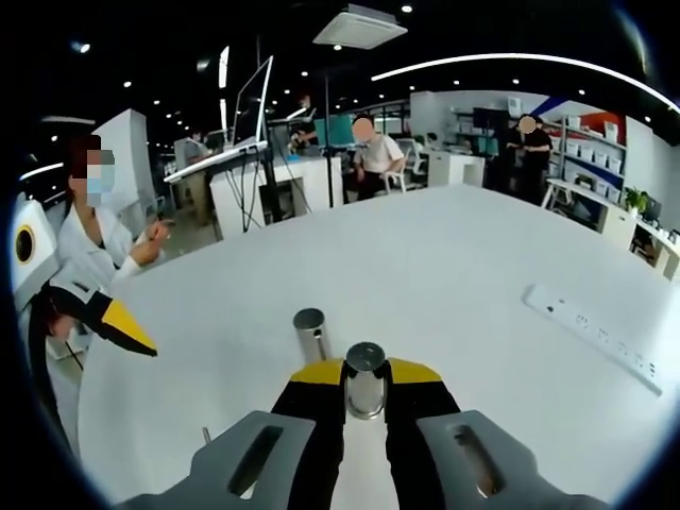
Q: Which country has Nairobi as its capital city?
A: Nairobi is the capital of Kenya.
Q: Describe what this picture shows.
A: A wide-angle view from a gripper shows a large white table in a busy office or lab, with shiny metal cylinders, a white power strip and several people in the background.
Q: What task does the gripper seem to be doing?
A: It seems to be picking up or placing a small metal cylinder on the table.
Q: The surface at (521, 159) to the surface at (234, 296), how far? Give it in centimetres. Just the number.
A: 408.9
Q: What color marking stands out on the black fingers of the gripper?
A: The black fingers have bright yellow sections on them.
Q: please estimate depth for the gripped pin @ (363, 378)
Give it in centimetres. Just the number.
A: 10.3
